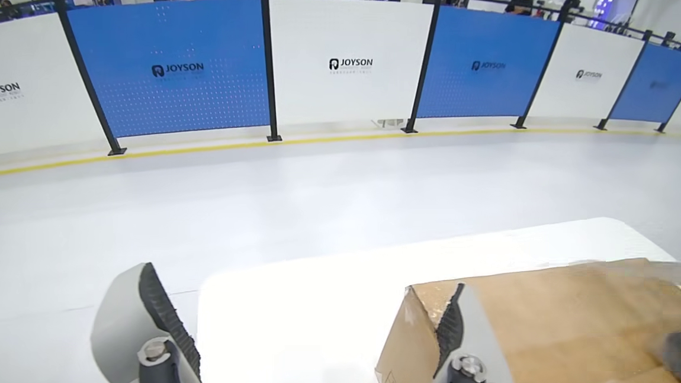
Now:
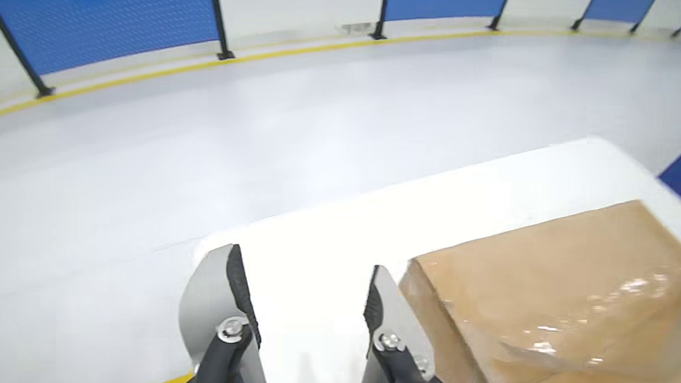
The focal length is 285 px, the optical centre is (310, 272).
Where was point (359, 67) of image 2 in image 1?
[390, 153]
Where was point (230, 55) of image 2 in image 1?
[278, 138]
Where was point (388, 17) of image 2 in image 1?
[419, 114]
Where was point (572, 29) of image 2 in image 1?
[598, 127]
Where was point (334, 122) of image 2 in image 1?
[364, 196]
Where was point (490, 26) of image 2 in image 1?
[515, 125]
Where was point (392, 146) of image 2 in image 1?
[417, 221]
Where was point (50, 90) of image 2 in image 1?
[122, 150]
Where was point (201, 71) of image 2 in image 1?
[252, 148]
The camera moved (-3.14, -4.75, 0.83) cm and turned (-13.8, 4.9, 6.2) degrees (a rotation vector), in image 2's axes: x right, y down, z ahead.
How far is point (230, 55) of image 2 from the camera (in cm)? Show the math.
In image 1: (278, 138)
Lens distortion: too large to triangulate
Depth ~ 228.7 cm
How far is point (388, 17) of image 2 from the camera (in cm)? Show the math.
In image 1: (419, 114)
Lens distortion: too large to triangulate
Depth ~ 250.7 cm
